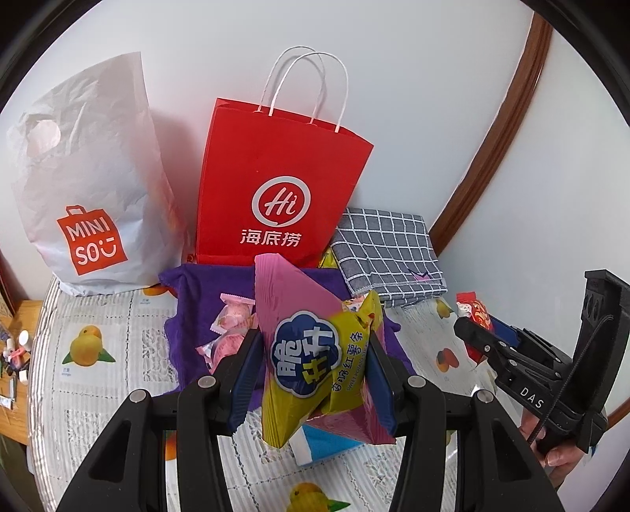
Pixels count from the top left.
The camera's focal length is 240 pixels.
When point column 473, row 386 and point column 280, row 93 are compared by camera distance, the farther is point column 473, row 386.
Seen from the camera, point column 430, row 153 lies at a depth of 485 millimeters.
From where the picture was taken, point column 391, row 389 is about 71 millimeters away.
The photo places point column 197, row 328 at a depth of 302 millimeters.
The distance from point column 457, row 374 to point column 280, row 93 is 611 millimeters.
